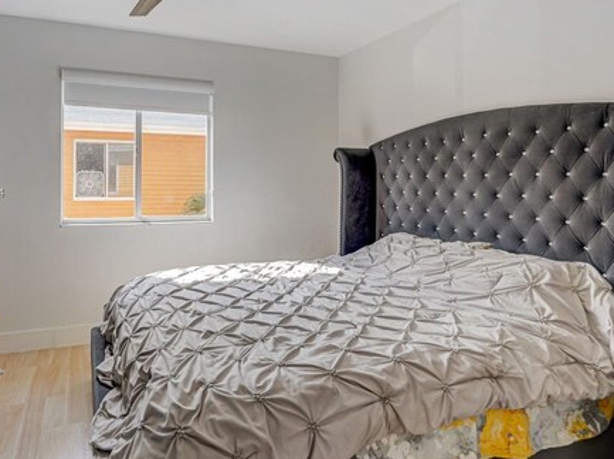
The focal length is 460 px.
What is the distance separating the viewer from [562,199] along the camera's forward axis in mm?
2322

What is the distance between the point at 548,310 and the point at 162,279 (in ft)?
6.11

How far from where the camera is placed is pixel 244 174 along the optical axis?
4043mm

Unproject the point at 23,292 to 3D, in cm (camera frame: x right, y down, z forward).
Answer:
(-211, 46, 333)

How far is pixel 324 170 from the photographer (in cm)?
441

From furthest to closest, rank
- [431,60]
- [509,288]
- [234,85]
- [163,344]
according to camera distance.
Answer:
[234,85] → [431,60] → [509,288] → [163,344]

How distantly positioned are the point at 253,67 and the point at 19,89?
1.87 m

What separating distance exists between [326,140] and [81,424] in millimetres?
3037

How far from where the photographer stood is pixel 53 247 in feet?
11.2

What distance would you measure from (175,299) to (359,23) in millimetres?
2478

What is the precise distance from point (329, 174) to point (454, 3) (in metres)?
1.88

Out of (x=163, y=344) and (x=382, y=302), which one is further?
(x=382, y=302)

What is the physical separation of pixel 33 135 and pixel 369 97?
2699mm

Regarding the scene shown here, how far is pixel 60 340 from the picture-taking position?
3461 millimetres

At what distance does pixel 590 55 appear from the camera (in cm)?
231

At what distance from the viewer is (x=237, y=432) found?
119 centimetres

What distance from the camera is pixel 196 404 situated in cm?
124

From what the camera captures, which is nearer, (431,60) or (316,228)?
(431,60)

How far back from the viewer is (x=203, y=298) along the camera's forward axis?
2.20 metres

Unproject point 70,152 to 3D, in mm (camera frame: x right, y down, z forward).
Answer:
(-1891, -618, 3524)

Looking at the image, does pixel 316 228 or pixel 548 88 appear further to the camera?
pixel 316 228

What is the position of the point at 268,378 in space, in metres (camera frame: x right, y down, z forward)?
(-0.11, 0.42, 1.35)

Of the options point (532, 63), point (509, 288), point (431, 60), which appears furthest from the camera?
point (431, 60)
